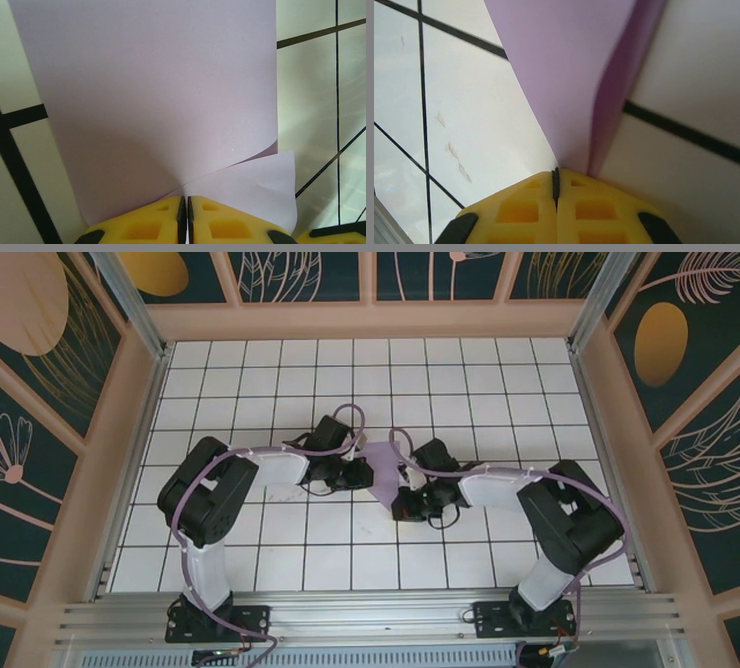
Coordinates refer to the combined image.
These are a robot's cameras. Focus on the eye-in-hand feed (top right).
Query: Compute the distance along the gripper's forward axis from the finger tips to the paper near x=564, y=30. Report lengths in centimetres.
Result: 0.8 cm
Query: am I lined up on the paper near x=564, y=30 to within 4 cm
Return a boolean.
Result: false
